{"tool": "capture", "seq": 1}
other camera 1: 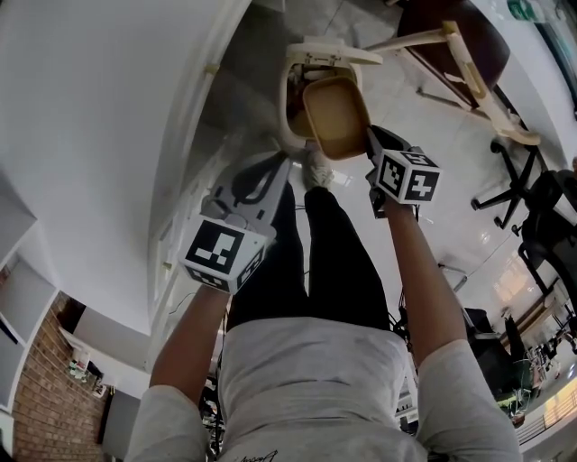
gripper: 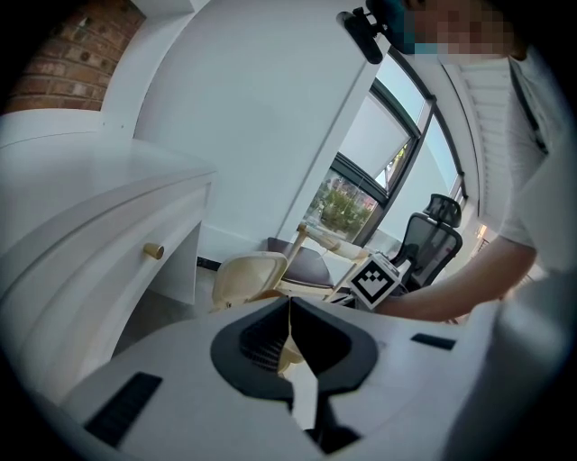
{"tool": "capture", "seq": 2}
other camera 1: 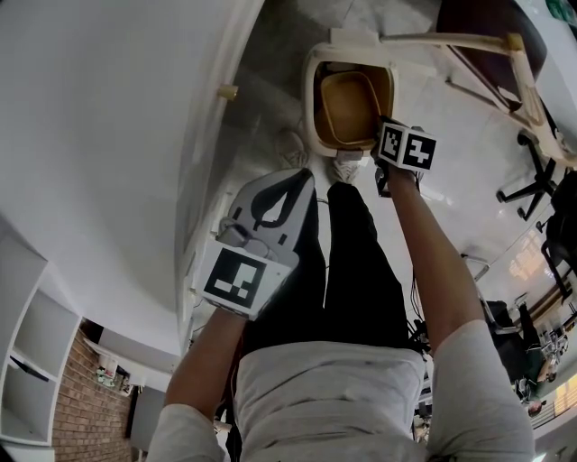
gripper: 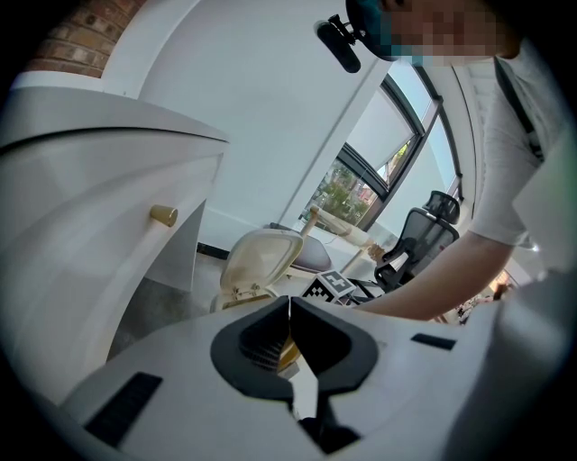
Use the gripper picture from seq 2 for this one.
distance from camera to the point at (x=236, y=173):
0.655 meters
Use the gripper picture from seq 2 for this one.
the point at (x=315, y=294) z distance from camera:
0.233 meters
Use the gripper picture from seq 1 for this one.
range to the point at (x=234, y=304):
0.374 meters
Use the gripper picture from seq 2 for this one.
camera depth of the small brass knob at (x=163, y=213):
0.102 meters
